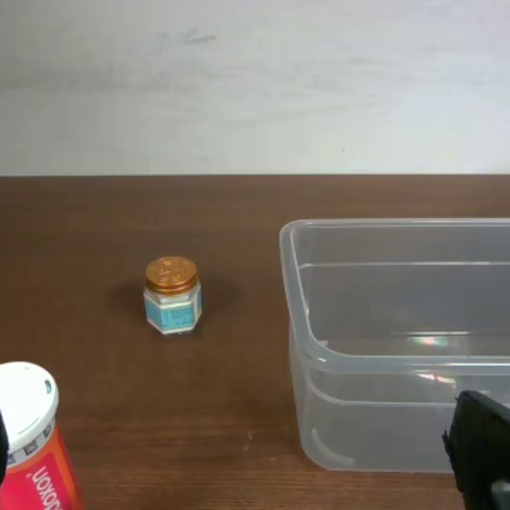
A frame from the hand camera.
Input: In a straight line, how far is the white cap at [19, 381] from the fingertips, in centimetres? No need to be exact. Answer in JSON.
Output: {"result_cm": 10}
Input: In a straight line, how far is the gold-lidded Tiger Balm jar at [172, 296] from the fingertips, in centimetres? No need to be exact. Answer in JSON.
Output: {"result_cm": 25}
